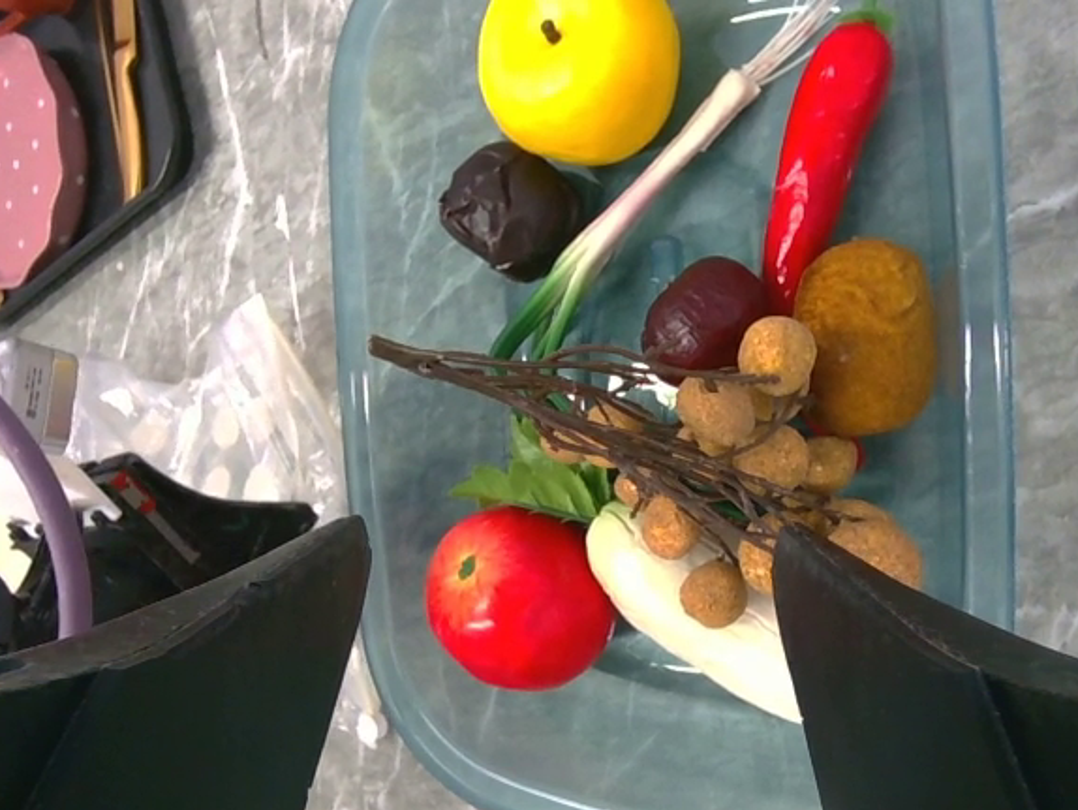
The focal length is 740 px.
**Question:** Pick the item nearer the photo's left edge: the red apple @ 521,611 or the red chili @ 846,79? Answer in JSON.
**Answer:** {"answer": "the red apple"}

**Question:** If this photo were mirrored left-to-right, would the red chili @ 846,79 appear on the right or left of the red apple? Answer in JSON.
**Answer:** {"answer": "left"}

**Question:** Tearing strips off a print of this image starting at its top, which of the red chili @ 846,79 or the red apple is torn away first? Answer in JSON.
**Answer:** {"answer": "the red chili"}

